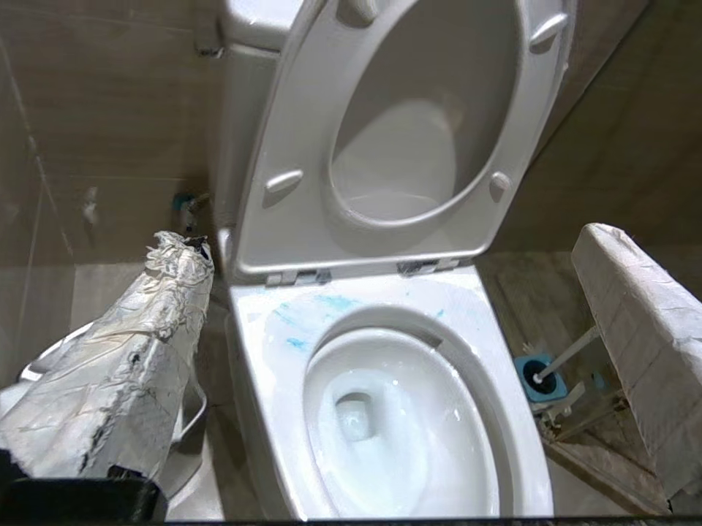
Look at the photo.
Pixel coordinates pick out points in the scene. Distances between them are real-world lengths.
Measured point to point, the spot at (266, 318) and the spot at (39, 230) are 496 millimetres apart.
For the spot at (341, 259) versus the spot at (232, 484), closer to the camera is the spot at (341, 259).
Measured from the camera, the closer of the spot at (266, 318) and the spot at (506, 245) is the spot at (266, 318).
The spot at (363, 298) is at a depth of 705 millimetres.
Straight-line distance, the spot at (506, 245) to the spot at (232, 484): 927 millimetres.
In camera coordinates, the spot at (8, 150) has a depth of 683 millimetres.
